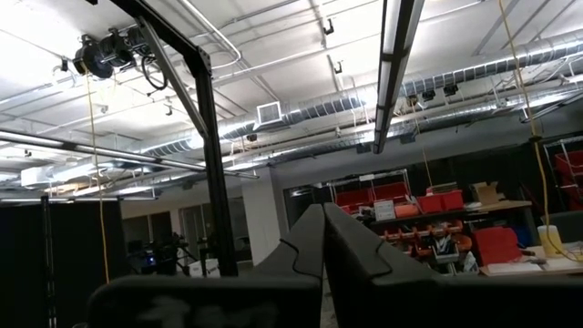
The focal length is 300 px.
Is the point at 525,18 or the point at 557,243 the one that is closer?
the point at 557,243

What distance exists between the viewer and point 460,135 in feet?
16.484

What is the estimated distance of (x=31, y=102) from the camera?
314.9 centimetres

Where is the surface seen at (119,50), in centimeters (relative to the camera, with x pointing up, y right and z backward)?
(95.2, -143.5, -242.0)

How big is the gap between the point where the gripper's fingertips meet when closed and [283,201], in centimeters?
526.6

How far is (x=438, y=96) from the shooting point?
453.8cm

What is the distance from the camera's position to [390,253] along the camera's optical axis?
0.221ft

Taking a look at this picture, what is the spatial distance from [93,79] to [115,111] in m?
0.779

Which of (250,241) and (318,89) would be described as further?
(250,241)

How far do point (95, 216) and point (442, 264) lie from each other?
275.0cm

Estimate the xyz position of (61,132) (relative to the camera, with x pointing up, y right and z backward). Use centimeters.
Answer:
(42.0, -297.3, -374.5)

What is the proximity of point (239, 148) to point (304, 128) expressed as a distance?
1.232 metres

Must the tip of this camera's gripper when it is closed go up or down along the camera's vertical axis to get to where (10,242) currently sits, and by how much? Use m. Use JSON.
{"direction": "down", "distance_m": 0.461}

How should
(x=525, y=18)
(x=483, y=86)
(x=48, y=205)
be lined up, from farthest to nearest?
(x=483, y=86)
(x=525, y=18)
(x=48, y=205)

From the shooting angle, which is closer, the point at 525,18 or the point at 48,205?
the point at 48,205

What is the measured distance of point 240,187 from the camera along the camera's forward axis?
17.821 feet

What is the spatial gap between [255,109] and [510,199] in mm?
4303

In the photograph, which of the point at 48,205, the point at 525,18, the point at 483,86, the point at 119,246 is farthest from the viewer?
the point at 483,86

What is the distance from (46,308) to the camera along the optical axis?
1.838 metres

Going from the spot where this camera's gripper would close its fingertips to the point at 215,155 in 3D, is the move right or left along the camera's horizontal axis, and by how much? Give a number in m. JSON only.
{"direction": "left", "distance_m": 0.210}

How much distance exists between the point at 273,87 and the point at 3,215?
9.138ft

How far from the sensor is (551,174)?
4979 mm

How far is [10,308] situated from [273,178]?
396.9 cm

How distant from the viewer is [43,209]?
6.625 feet

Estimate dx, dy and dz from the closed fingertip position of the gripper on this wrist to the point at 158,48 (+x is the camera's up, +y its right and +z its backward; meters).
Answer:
(0.274, -0.306, -0.532)

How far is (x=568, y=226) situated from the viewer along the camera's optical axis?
106.89 inches

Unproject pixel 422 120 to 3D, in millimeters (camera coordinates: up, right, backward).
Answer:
(697, 2030, -4589)
